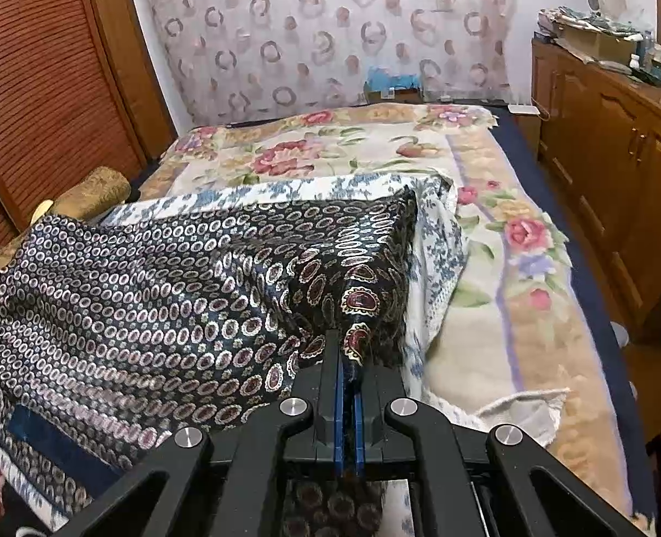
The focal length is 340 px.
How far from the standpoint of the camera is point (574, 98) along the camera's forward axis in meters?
1.112

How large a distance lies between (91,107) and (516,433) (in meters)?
1.565

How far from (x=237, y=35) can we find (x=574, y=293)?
2.233 metres

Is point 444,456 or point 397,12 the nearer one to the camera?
point 444,456

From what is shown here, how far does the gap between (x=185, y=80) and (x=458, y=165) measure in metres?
2.077

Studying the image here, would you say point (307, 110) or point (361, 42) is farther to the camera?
point (307, 110)

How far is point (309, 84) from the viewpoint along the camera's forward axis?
6.368 ft

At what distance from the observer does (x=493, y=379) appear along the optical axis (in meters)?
0.441

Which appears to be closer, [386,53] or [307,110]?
[386,53]

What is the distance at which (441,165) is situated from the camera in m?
0.908

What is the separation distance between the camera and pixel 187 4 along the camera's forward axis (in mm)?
1581

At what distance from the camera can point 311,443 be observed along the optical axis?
0.072m

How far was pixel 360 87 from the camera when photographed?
190.7 cm

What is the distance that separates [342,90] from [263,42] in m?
0.605

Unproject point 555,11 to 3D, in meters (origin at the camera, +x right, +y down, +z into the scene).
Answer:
(1.059, -1.227, 1.002)

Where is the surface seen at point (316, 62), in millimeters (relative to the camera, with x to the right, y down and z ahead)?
(-102, -1269, 1834)

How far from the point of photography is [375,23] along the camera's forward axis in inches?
63.00

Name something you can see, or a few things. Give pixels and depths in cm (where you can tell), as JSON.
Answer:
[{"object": "cloth", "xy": [157, 298]}, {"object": "bed", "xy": [513, 265], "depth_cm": 58.6}]
